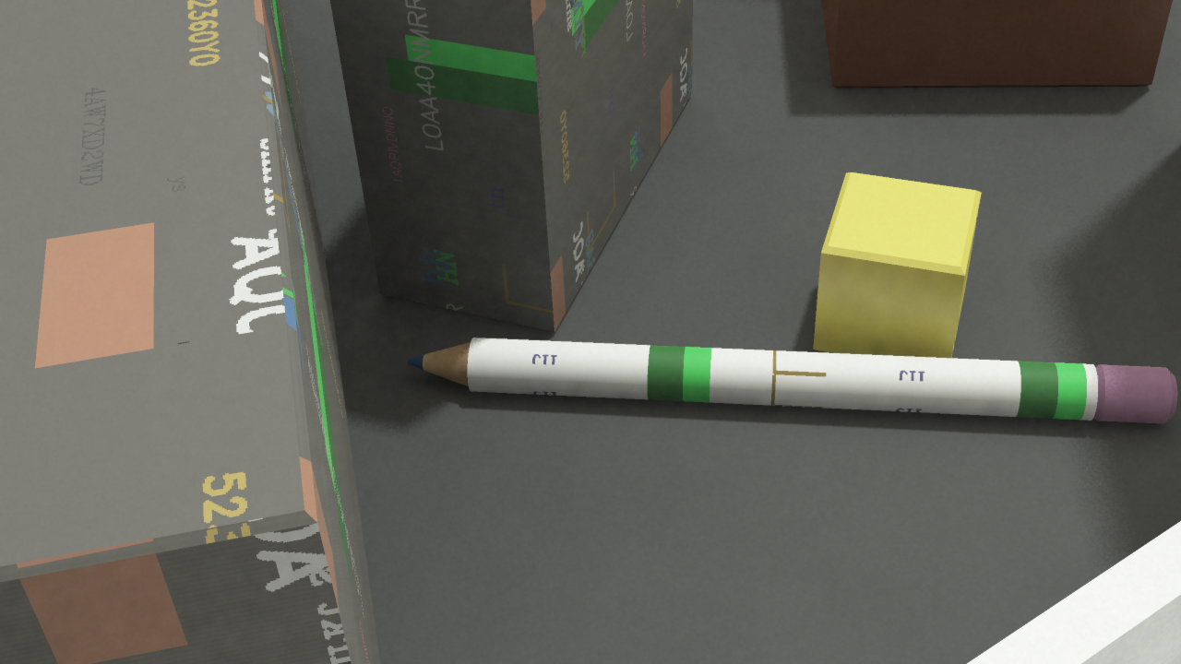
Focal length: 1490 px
Prompt: What is the direct line distance between the pen at (810, 379) and the cube at (895, 267), in meters? Tell me briefly.
Response: Approximately 0.020 meters.

Prompt: how far is it the spot at (701, 37) to the spot at (554, 129)
(in meters) Tell me briefly.
Response: approx 0.096 meters

Prompt: camera to the pen at (810, 379) distance pls
(in meters) Tell me briefly.
Response: The camera is 0.216 meters from the pen at (810, 379).

Prompt: Does the spot at (701, 37) lie farther from the camera than the cube at (895, 267)? (yes/no)
Response: yes

Prompt: Ranking the spot at (554, 129) and the spot at (151, 219) by distance from the camera, which comes out farther? Tell me briefly.
Response: It would be the spot at (554, 129).

Prompt: distance the spot at (907, 55) and the spot at (1, 383)
(in meters) Tell me briefly.
Response: Close to 0.196 meters.

